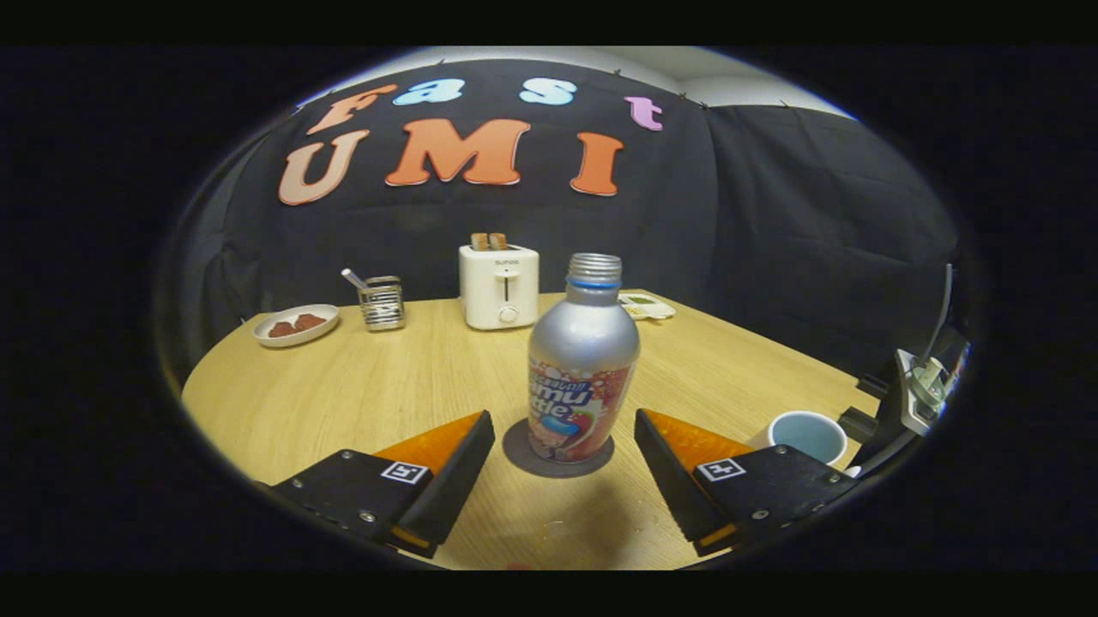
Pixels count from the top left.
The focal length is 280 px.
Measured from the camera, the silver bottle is 15.1 cm away.
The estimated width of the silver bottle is 6.4 cm.
